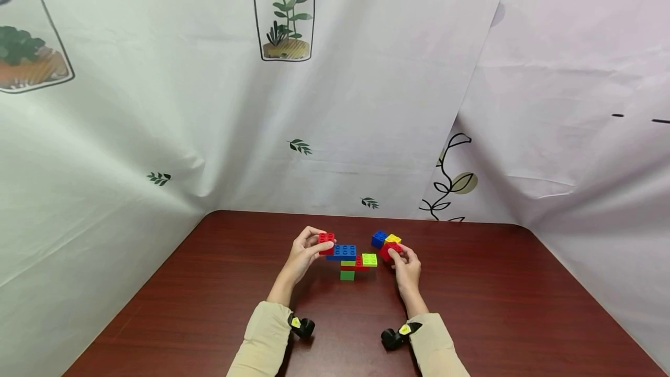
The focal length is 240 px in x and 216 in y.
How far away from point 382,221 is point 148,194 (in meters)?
0.571

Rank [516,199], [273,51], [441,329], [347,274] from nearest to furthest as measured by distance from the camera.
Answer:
1. [441,329]
2. [273,51]
3. [347,274]
4. [516,199]

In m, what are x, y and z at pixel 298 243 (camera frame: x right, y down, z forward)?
(-0.084, 0.123, 0.491)

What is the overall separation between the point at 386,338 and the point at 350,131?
47.9 centimetres

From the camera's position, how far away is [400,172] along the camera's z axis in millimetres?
651

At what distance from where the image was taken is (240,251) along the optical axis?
0.632 meters

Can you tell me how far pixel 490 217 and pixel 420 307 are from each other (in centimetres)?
43.6

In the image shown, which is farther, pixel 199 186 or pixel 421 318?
pixel 199 186

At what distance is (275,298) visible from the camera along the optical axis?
0.424 meters

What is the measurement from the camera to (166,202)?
55.3 centimetres

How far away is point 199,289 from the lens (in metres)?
0.529

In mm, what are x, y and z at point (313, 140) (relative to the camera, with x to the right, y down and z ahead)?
(-67, -134, 603)

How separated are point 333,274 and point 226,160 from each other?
43.0 centimetres

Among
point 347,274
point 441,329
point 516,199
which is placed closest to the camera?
point 441,329

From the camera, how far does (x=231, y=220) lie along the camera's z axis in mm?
754

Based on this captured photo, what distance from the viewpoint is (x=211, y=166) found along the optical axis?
25.44 inches

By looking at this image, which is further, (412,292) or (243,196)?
(243,196)

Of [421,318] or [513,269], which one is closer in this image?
[421,318]

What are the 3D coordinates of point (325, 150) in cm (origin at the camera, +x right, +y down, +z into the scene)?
(-3.7, -10.9, 61.9)

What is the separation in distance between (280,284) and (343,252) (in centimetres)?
14.5

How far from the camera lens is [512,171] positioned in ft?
1.904

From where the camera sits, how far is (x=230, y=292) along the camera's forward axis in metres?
0.529

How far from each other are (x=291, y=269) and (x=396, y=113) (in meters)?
0.428
